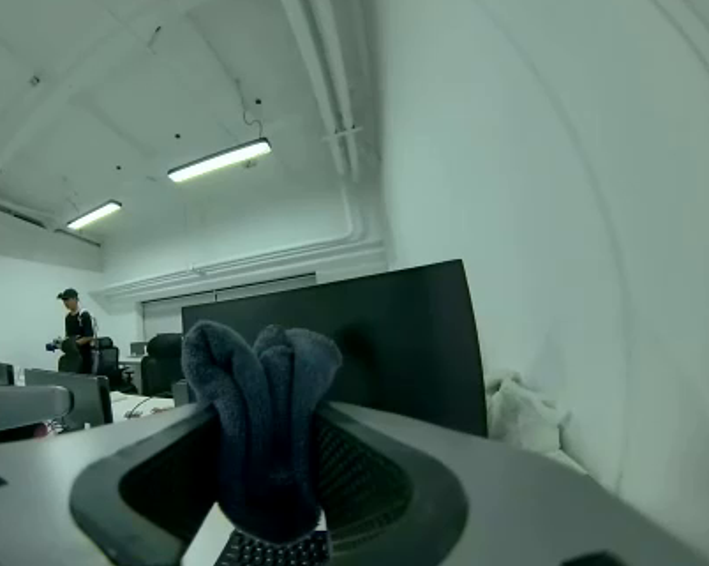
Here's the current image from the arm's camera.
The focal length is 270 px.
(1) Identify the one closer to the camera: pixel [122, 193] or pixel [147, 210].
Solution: Pixel [122, 193]
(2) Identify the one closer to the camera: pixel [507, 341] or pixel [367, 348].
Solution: Pixel [367, 348]
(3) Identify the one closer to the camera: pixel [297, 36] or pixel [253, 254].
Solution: Pixel [297, 36]
